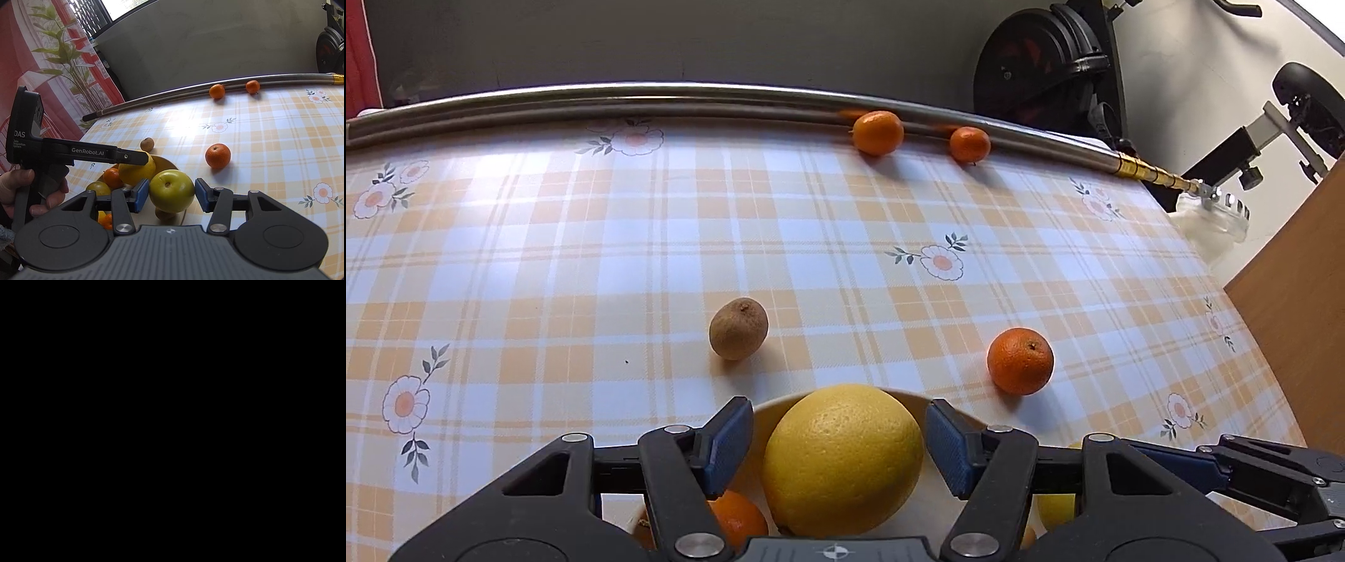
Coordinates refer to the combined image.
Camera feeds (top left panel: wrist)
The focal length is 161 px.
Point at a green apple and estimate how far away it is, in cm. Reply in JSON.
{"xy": [172, 190], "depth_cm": 12.7}
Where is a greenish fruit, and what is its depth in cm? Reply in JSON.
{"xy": [98, 189], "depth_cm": 23.1}
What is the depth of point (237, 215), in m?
0.16
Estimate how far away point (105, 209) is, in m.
0.09
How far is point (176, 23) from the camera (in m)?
1.04
